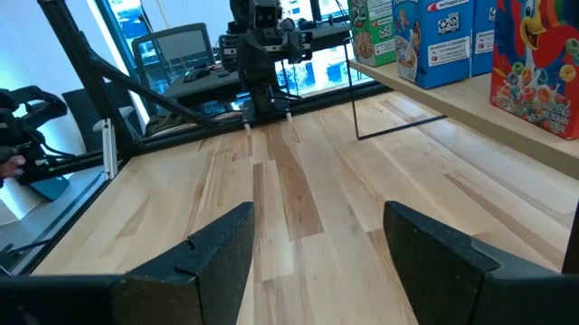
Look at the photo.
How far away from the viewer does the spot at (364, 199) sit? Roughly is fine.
392 mm
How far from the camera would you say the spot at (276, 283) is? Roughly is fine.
301 mm
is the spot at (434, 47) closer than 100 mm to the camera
no
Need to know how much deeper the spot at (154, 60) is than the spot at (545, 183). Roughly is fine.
1339 mm
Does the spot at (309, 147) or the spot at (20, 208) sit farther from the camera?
the spot at (20, 208)
